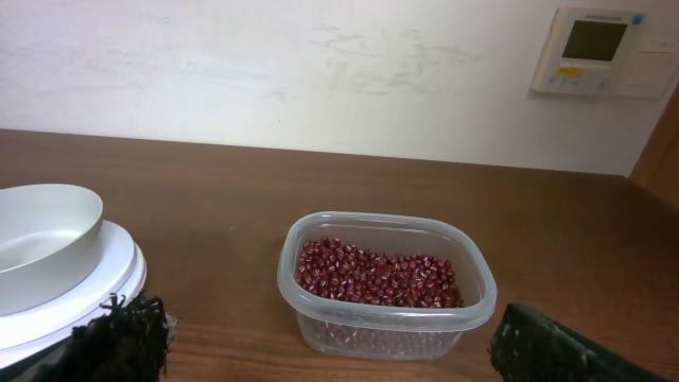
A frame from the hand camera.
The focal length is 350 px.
Depth estimate for pixel (x=305, y=242), please. Tell me briefly.
The depth is 11.8 in.
Tell me the distance between the camera and pixel (x=325, y=318). Tell me briefly.
Roughly 8.7 in.
How much deeper does pixel (x=151, y=163) sit in the image than pixel (x=296, y=265)? Tell me briefly.
Pixel (x=151, y=163) is 10.2 in farther back.
